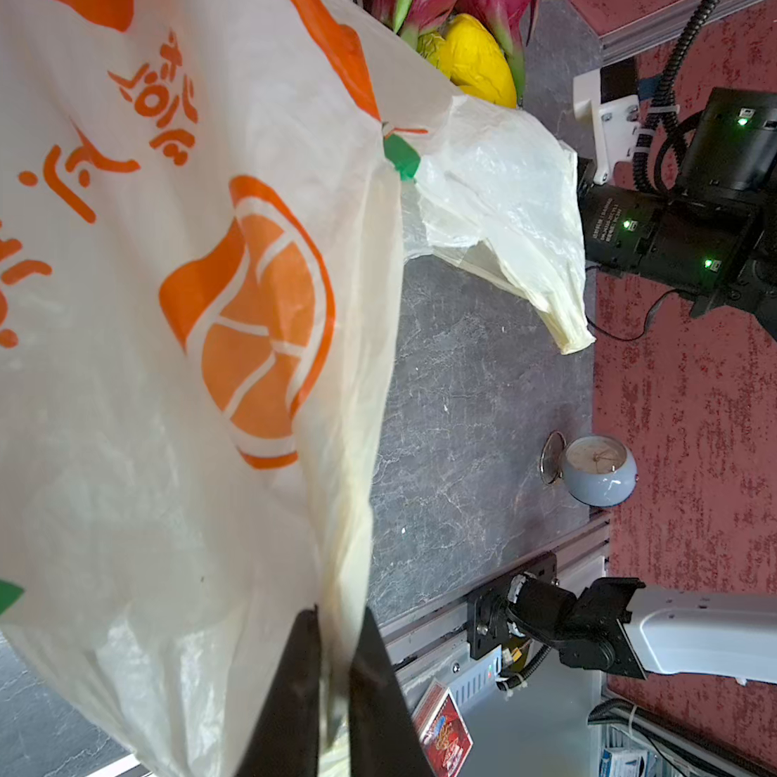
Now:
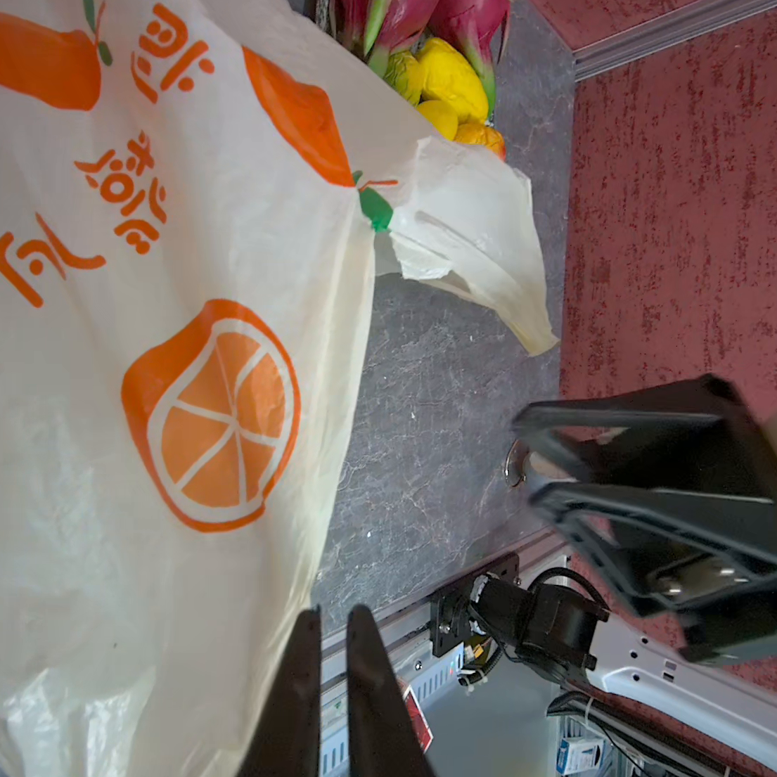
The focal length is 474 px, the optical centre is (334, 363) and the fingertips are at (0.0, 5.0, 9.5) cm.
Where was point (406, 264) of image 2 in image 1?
[432, 229]
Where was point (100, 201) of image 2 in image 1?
[136, 115]
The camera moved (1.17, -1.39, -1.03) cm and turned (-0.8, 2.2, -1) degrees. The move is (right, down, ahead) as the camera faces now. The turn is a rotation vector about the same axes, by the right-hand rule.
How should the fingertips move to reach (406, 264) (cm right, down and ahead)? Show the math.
Match in image 1: (432, 229)
Lens distortion: small
Corrected for the turn = (432, 229) rotated by (0.8, -2.2, 1) degrees = (416, 224)
Shift in y = 224 - 264 = -40 px
Pixels from centre = 224 - 363 = -139 px
Depth = (focal length * move down - pixels from centre * move ahead) / shift = (474 * (-1.39) - (-139) * (-1.03)) / (-40) = (-658.86 - 143.17) / (-40) = -802.03 / (-40) = 20.1 cm
Right of the camera ≈ 3.1 cm
Down from the camera ≈ -3.9 cm
Offset = (right, down, depth) - fingertips = (3.1, -3.9, 20.1) - (0.0, 5.0, 9.5) = (3.1, -8.9, 10.6) cm
Would the fingertips close on that exact spot? no
